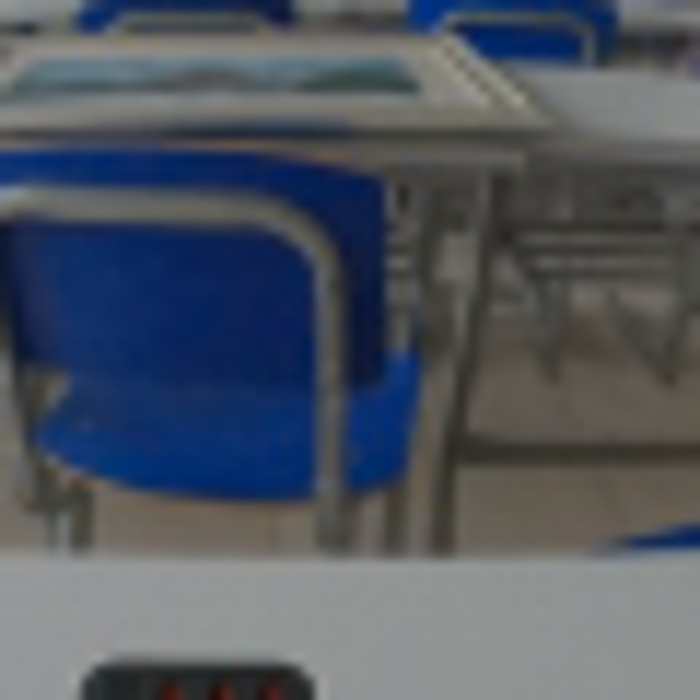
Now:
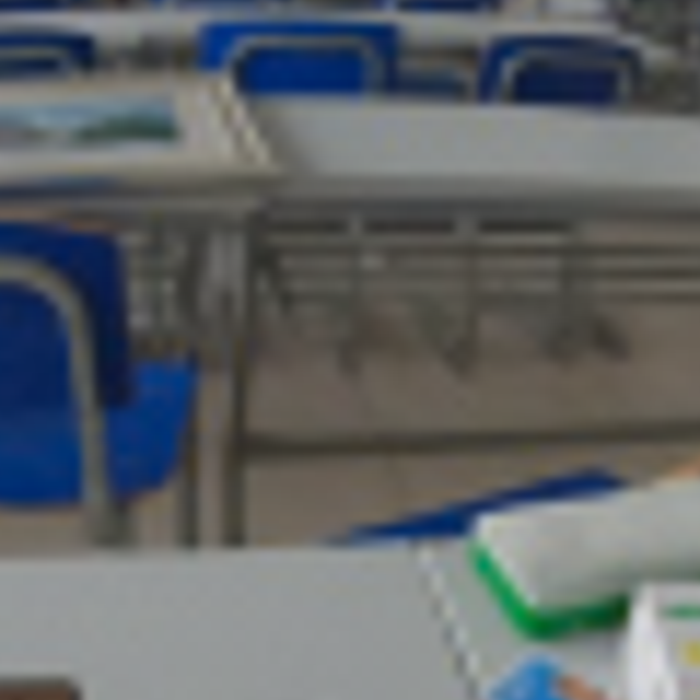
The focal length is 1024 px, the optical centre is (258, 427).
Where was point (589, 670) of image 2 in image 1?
out of view
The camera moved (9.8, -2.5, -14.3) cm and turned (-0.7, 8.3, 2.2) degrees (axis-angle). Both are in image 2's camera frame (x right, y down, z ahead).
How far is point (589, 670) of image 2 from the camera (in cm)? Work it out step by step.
In image 1: out of view, so can't triangulate
Depth ≈ 44.9 cm
